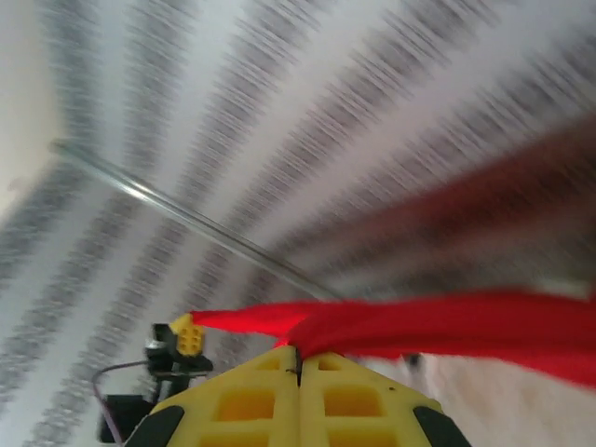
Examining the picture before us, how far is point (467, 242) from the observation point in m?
0.661

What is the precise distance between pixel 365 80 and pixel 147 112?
1.378ft

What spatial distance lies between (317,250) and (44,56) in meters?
0.665

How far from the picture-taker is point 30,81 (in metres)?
0.650

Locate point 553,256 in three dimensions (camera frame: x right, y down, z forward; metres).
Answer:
(0.425, 0.048, 0.603)

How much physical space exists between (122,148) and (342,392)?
0.871 metres

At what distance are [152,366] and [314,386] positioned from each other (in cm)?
58.6

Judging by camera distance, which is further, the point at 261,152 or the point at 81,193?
the point at 81,193

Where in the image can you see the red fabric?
(447, 321)

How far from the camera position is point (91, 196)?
88.0cm

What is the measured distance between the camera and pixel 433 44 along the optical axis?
38.2 cm

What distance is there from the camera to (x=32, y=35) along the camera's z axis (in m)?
0.583

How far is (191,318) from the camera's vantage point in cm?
59.4

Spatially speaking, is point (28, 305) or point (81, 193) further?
point (81, 193)

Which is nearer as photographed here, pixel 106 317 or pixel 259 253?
pixel 106 317

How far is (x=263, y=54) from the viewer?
1.545 ft

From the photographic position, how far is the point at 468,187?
54.1cm

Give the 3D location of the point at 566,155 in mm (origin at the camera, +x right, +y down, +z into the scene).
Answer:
(321, -87, 434)
